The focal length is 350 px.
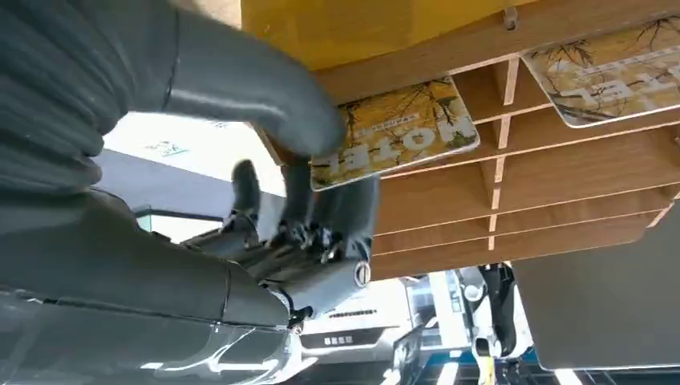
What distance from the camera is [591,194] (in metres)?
0.19

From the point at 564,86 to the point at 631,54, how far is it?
23 millimetres

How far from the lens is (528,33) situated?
119 mm

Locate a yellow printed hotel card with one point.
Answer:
[396,132]

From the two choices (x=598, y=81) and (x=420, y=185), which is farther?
(x=420, y=185)

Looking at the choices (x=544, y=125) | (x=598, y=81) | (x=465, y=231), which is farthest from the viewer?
(x=465, y=231)

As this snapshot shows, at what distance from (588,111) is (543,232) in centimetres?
16.0

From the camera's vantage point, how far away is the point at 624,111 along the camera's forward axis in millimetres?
95

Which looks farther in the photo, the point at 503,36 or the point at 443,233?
the point at 443,233

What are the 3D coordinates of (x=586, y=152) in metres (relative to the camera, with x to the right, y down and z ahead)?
(0.140, -0.024, 0.195)

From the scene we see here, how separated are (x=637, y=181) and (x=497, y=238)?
3.31 inches

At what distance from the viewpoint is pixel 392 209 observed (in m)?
0.21

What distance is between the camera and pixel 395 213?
0.21m

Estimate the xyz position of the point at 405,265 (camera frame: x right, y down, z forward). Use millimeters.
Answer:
(47, 50, 250)

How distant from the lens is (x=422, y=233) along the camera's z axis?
23.0 centimetres

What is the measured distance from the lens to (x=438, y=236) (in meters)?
0.23

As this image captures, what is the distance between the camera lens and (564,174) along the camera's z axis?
0.638 ft

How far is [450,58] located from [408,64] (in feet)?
0.05
